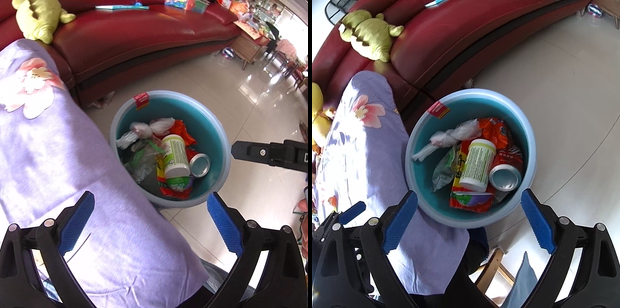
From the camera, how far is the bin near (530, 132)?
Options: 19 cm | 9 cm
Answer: 19 cm
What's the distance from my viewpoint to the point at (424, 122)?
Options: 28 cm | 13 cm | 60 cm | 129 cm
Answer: 28 cm
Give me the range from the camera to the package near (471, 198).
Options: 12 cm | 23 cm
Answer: 23 cm
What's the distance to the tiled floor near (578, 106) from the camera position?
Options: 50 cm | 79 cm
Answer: 50 cm
